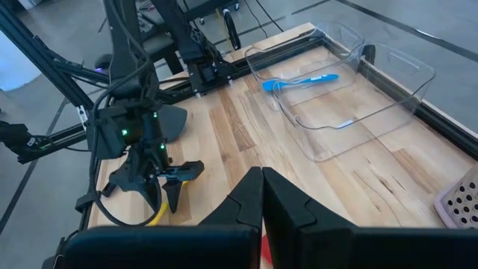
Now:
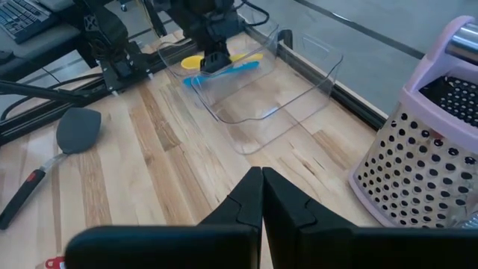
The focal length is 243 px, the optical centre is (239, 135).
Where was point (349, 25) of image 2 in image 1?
[437, 43]
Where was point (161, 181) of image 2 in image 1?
[235, 178]
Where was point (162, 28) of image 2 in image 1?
[238, 39]
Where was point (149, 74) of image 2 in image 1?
[229, 80]
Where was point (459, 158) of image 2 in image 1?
out of view
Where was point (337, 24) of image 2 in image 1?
[420, 40]
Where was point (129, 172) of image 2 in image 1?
[207, 166]
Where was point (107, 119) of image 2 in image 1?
[189, 118]
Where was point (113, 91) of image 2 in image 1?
[197, 93]
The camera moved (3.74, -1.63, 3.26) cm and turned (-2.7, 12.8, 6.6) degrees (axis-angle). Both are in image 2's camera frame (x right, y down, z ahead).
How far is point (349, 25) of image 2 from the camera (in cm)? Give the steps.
In image 1: (437, 43)
Lens distortion: small
Without the rotation = (437, 43) rotated by (2.7, -12.8, -6.6) degrees = (352, 26)
Parallax in x = 352 − 349 = 3 px, too small to triangulate
Estimated depth ≈ 220.2 cm
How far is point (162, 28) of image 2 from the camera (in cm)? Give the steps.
In image 1: (238, 39)
Lens distortion: small
Without the rotation = (238, 39) rotated by (2.7, -12.8, -6.6) degrees = (170, 26)
Parallax in x = 170 − 162 = 8 px, too small to triangulate
Estimated depth ≈ 148.0 cm
